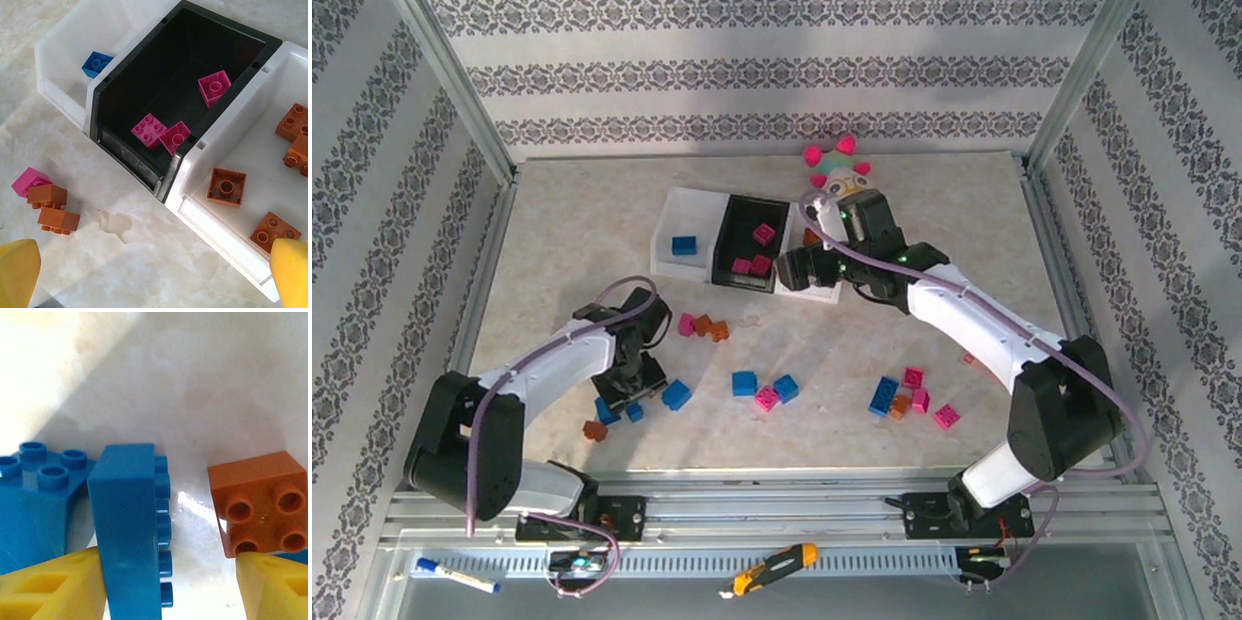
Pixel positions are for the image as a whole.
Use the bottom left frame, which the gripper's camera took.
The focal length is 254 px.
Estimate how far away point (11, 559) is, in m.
0.09
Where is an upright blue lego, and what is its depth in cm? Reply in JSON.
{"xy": [29, 504], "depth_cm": 7.9}
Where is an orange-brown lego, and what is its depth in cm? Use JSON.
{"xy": [260, 501], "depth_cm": 8.8}
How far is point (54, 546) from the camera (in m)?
0.09
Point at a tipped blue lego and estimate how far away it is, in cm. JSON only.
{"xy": [129, 524], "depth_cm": 7.7}
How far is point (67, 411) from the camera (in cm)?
9.8
